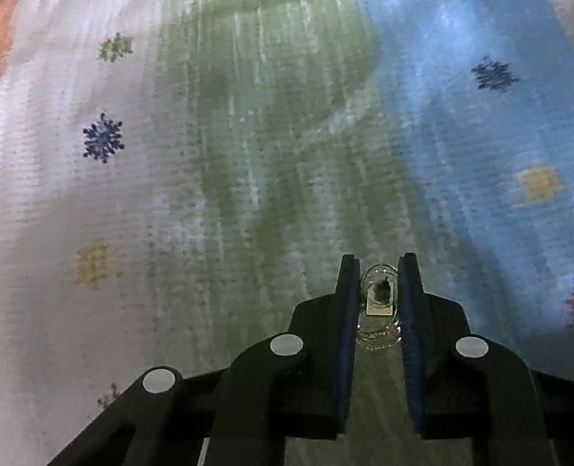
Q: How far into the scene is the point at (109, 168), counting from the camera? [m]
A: 0.169
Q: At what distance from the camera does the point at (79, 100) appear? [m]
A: 0.180
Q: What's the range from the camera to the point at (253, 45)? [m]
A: 0.183
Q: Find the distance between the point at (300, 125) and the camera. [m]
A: 0.170
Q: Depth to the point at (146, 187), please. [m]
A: 0.165
